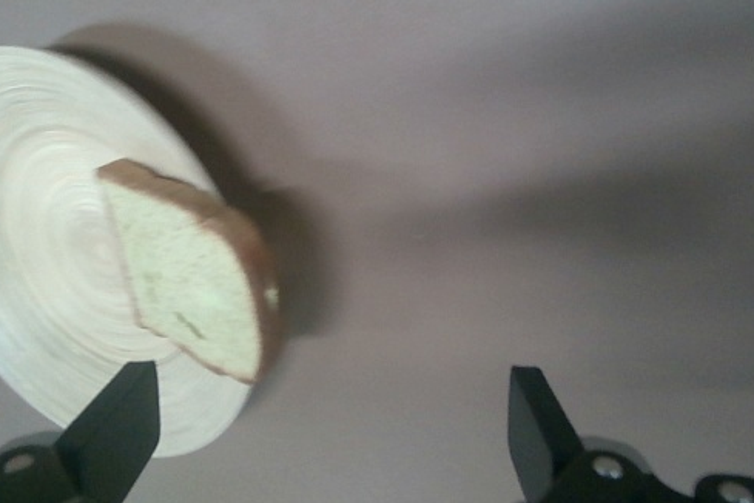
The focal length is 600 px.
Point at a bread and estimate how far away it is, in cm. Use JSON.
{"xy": [198, 264], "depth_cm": 31.9}
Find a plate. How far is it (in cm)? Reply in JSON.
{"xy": [13, 128], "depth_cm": 40.5}
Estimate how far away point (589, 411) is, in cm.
31.9
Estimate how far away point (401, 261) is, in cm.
33.9
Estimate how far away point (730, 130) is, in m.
0.25
